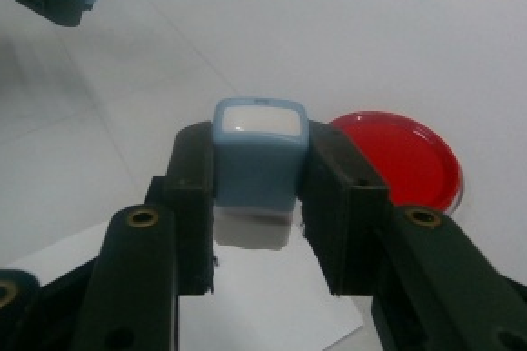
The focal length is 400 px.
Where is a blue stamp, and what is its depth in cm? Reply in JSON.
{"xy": [258, 153], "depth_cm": 9.1}
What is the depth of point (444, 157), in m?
0.21
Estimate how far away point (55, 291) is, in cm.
6.3
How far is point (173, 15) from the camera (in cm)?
36.5
